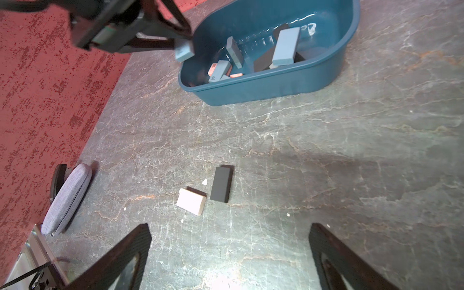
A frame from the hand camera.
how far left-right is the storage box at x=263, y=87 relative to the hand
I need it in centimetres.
right: 4.4
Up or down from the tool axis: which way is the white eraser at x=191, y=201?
down
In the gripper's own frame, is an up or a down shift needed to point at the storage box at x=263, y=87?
up
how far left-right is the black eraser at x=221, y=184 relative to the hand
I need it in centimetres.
left: 1.3
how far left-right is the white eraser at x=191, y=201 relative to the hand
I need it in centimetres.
left: 5.7
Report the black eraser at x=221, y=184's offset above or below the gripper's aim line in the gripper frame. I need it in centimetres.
down: 6.2
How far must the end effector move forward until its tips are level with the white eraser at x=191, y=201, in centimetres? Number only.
11.5
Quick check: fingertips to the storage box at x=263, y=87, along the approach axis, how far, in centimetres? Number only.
15.9
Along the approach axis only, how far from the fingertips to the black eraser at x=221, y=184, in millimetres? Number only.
116
